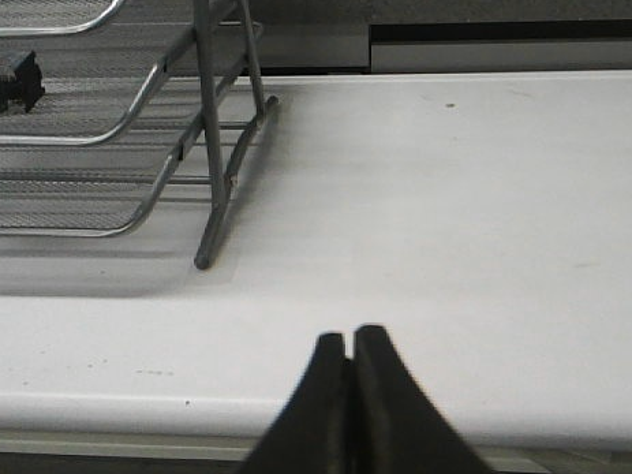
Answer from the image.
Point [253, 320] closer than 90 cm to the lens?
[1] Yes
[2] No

1

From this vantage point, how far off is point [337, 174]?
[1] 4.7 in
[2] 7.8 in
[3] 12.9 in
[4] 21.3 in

4

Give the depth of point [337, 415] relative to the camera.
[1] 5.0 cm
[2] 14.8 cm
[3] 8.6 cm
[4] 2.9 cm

3

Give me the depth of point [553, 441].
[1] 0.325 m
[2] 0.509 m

1

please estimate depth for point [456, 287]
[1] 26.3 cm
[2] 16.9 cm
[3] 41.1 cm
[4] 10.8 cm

3

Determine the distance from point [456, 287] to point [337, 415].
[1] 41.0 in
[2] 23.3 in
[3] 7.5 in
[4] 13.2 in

4

